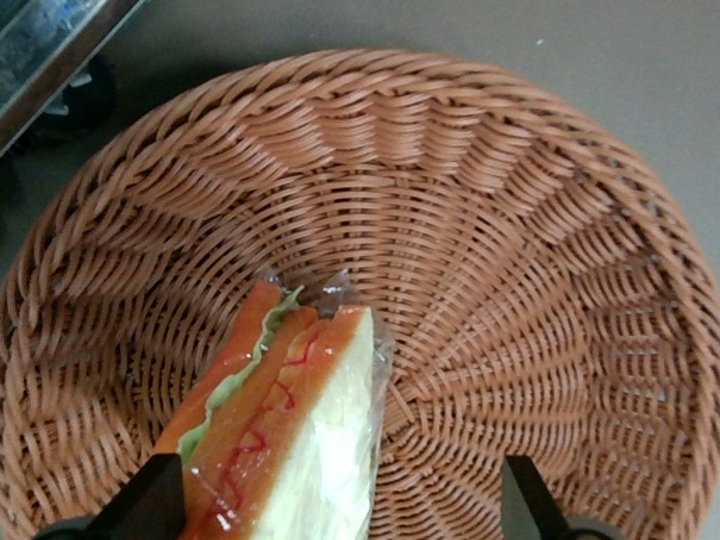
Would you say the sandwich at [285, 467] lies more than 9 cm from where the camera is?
Yes

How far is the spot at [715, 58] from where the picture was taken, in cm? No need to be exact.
24

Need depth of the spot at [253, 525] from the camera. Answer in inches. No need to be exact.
6

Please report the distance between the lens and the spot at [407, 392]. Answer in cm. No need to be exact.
24

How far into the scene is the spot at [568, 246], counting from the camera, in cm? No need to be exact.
23

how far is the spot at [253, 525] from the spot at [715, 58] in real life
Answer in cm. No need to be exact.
27

